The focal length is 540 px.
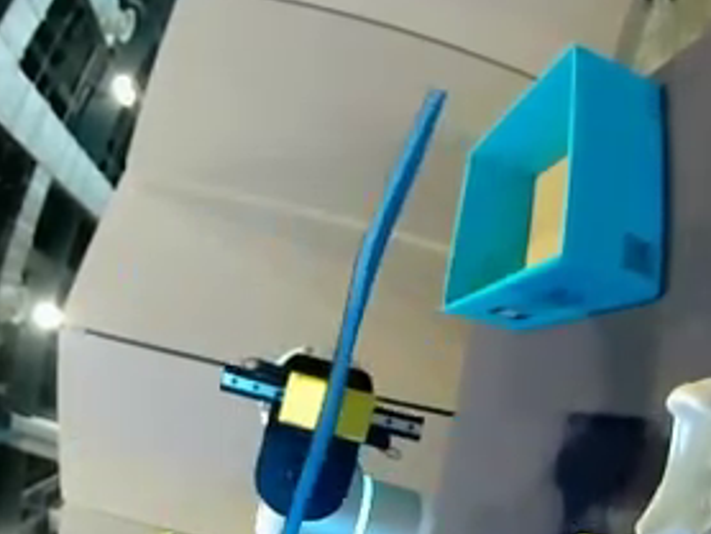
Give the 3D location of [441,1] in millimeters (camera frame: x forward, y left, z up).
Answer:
(1989, -330, 1094)

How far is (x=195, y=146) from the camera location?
78.54 inches

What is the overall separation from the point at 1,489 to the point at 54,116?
4.678 metres

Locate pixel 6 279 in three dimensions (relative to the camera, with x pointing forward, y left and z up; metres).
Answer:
(5.216, 3.964, 0.005)

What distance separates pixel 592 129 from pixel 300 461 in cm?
48.0

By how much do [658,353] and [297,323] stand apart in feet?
4.804

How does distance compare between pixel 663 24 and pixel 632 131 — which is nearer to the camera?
pixel 632 131

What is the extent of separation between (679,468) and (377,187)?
5.955 ft

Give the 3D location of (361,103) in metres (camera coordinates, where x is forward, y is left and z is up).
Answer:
(2.048, -0.021, 0.644)

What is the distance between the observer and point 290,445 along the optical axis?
0.346 m

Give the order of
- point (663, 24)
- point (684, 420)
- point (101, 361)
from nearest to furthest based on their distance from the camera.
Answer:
point (684, 420) → point (101, 361) → point (663, 24)

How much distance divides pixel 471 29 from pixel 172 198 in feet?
4.453

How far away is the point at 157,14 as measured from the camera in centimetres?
557.6

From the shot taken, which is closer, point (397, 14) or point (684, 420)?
point (684, 420)

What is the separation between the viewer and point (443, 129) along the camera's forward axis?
82.26 inches

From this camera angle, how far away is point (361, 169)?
6.809 feet

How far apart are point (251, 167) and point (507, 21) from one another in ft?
3.931

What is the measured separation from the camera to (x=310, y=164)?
2.052 m

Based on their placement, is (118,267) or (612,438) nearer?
(612,438)

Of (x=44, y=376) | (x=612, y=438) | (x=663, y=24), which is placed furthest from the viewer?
(x=44, y=376)

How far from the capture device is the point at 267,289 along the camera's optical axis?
6.235ft

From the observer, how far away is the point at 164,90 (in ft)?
6.415

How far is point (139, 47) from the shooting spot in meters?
5.674
